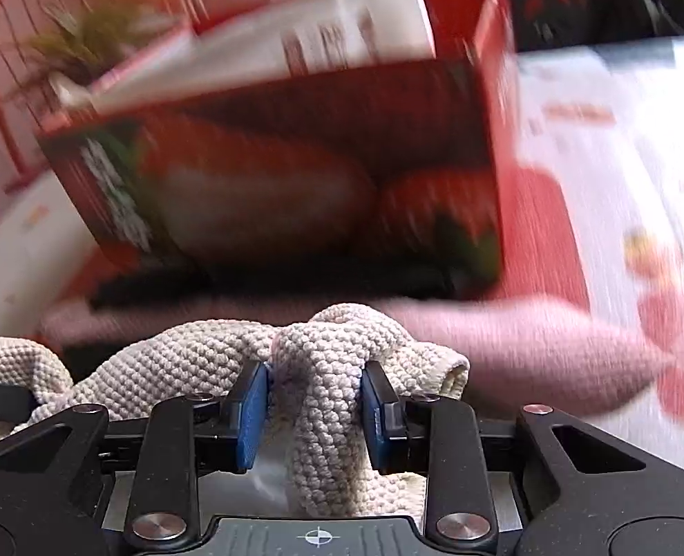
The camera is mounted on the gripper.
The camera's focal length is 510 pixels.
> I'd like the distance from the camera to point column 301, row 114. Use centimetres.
around 24 cm
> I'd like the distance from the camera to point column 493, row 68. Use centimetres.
around 24 cm
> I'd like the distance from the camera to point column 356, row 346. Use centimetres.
around 14 cm
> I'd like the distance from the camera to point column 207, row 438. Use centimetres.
around 9 cm
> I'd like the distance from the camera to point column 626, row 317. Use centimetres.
around 23 cm
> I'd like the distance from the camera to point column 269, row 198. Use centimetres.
around 29 cm
